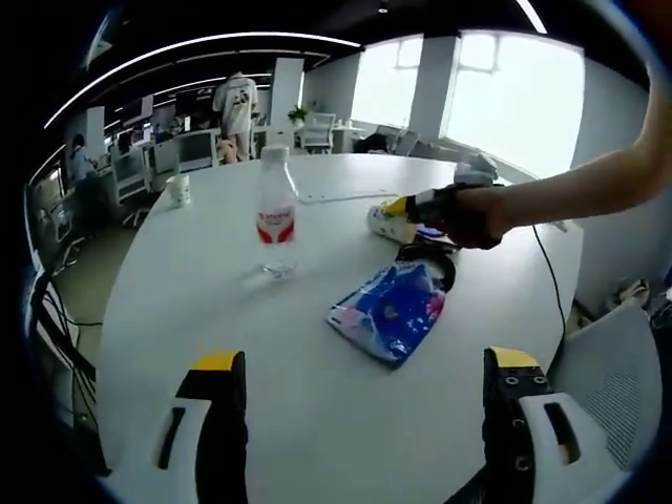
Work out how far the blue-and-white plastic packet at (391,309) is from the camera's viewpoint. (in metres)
Approximately 0.250 m.

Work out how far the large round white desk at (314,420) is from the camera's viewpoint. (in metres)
Approximately 0.158 m.

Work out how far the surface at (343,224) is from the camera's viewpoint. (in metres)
Approximately 0.449 m.

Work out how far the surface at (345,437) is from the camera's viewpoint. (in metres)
Approximately 0.148 m.

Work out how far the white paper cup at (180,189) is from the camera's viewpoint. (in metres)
Approximately 0.423 m.

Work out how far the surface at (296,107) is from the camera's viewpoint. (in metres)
Approximately 3.037 m.

